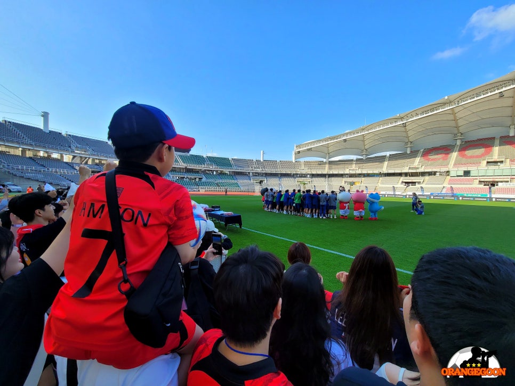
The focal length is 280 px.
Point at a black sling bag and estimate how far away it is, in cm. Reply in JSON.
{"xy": [153, 290], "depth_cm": 63.5}
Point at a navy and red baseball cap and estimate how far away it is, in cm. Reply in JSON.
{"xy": [145, 128], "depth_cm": 79.0}
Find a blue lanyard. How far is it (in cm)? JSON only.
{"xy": [245, 353], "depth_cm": 72.3}
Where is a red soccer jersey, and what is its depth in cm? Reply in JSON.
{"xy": [143, 248], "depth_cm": 68.4}
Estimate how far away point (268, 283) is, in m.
0.788
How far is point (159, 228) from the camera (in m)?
0.730
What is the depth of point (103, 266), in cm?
65.6
